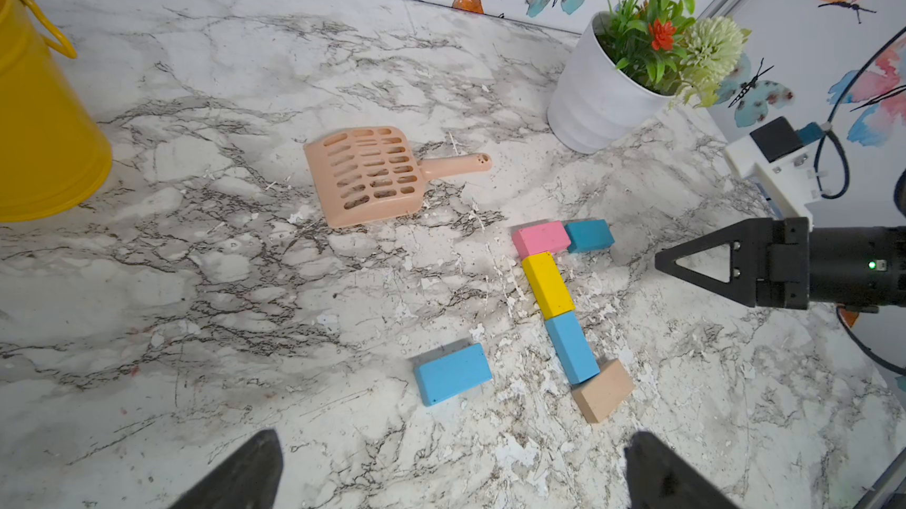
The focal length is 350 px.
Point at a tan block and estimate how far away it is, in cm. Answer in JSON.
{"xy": [609, 388], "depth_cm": 32.4}
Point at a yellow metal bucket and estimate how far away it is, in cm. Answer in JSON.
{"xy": [37, 149], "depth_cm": 21.1}
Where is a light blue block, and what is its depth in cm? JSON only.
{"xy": [455, 373], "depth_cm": 27.9}
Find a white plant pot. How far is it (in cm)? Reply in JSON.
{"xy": [599, 105], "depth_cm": 41.3}
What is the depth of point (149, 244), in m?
0.25
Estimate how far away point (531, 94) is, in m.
0.50
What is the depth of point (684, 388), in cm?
37.4
